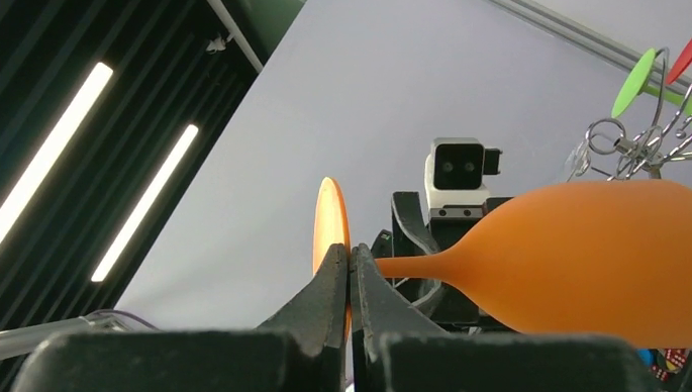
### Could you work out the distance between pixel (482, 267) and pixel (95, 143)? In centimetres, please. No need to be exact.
The distance is about 242 cm.

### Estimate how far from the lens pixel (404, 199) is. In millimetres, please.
Estimated at 343 mm.

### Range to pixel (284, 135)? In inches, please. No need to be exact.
Looks like 37 in.

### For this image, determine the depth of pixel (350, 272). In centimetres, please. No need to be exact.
That's 12 cm.

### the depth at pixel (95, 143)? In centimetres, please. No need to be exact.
About 219 cm.

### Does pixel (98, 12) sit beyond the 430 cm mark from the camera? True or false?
False.

